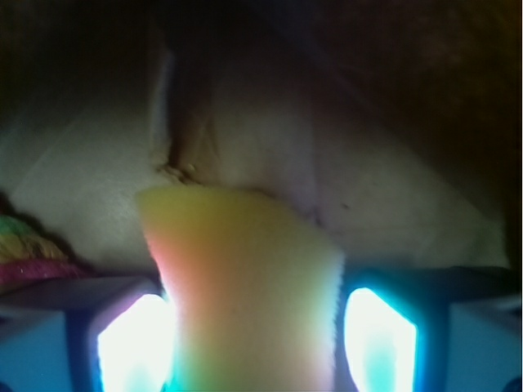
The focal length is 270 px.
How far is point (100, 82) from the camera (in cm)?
7.3
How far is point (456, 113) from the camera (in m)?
0.077
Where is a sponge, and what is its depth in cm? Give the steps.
Pixel: (245, 269)
Opposite edges: (165, 287), (339, 287)
Apparent size = 339 − 165 = 174 px
Actual size ≈ 5.2 cm
Distance = focal length × actual size ÷ apparent size = 270 × 5.2 ÷ 174 = 8.1 cm
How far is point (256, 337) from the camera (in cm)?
7.9
